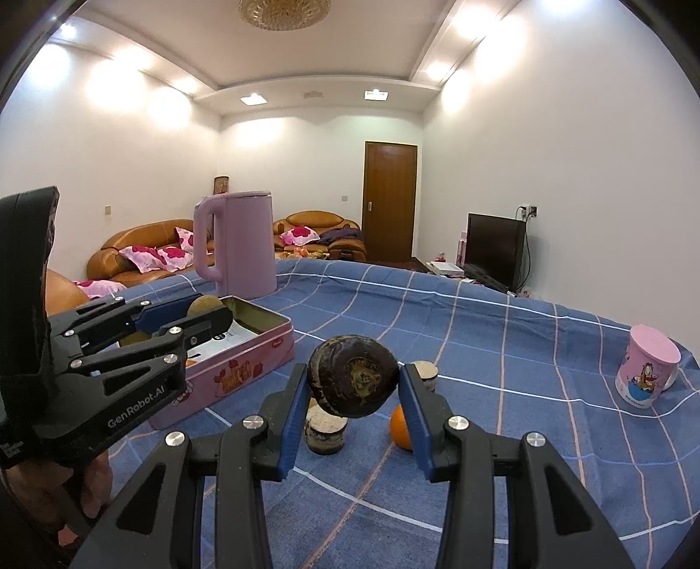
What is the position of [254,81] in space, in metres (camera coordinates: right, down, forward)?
(-1.418, -3.149, 2.693)

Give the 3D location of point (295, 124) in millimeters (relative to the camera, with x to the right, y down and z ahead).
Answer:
(-981, -2995, 3786)

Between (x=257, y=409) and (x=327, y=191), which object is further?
(x=327, y=191)

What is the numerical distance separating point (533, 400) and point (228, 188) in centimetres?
497.9

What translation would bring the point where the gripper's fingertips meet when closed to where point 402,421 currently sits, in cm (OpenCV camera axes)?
(3.7, 5.7, 6.4)

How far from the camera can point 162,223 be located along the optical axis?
2492 mm

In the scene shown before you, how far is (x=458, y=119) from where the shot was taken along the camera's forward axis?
7.766 ft

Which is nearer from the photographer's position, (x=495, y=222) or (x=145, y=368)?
(x=145, y=368)

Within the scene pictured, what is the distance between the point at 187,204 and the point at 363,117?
10.425 ft

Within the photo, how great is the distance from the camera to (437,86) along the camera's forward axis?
271.9cm

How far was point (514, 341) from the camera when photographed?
0.354 metres

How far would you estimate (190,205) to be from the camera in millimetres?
3328

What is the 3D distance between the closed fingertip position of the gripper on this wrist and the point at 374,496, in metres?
0.103

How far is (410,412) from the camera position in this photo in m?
0.093

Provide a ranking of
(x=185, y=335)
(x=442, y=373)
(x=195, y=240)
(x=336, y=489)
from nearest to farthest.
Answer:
(x=185, y=335), (x=336, y=489), (x=442, y=373), (x=195, y=240)

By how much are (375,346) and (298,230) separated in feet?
12.143

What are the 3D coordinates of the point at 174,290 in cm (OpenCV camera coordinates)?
(-38.7, -2.2, 48.9)

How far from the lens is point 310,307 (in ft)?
1.574

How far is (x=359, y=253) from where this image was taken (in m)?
3.480

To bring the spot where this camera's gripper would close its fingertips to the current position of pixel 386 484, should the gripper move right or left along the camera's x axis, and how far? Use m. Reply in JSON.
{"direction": "right", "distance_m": 0.023}

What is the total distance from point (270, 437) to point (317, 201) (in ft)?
14.794

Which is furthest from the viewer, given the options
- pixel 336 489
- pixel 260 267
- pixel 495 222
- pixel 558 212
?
pixel 495 222

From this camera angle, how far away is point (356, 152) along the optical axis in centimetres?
398.9

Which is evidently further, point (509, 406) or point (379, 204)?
point (379, 204)

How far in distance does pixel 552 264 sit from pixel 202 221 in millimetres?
1626

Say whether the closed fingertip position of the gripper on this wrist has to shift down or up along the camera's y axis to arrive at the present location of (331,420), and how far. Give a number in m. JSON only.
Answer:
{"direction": "down", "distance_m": 0.055}

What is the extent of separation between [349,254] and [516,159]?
2366 mm
